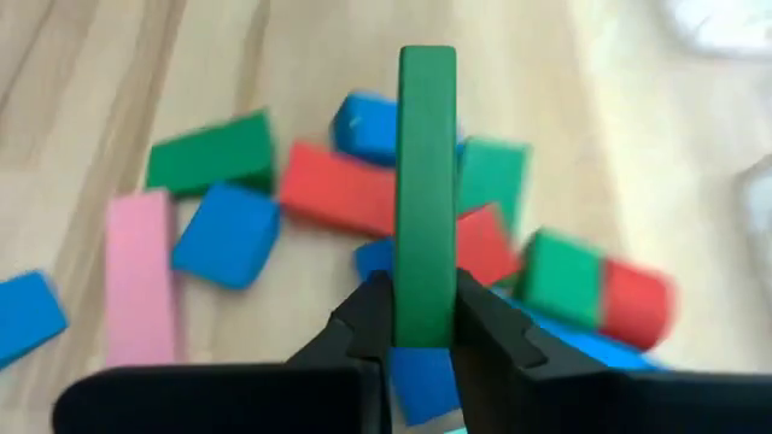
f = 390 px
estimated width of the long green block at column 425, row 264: 0.6 inches
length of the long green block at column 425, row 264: 2.9 inches
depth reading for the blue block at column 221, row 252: 6.0 inches
